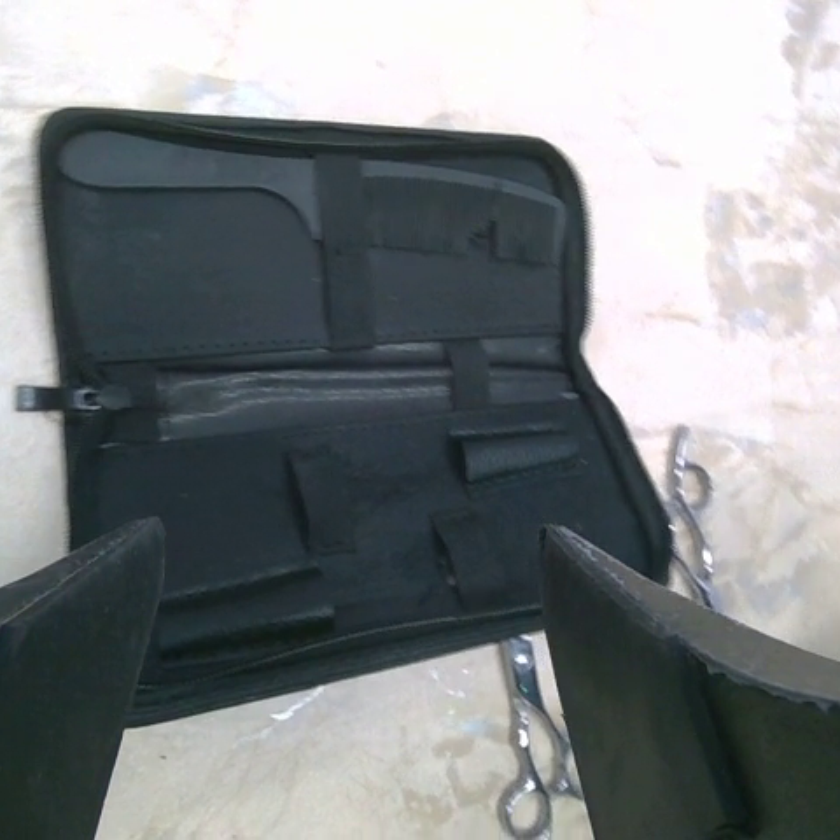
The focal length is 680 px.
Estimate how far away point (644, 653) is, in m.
0.087
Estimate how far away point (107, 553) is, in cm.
11.6
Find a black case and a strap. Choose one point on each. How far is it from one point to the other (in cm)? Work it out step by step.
Black case: at (322, 322), depth ≈ 26.7 cm
Strap: at (336, 170), depth ≈ 26.7 cm
Gap in the image plane ≈ 6.0 cm
Depth gap = 26.7 - 26.7 = 0.0 cm
Straight-line distance = √(gap in the image plane² + depth gap²) = √(6.0² + 0.0²) = 6.0 cm
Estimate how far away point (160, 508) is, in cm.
22.8
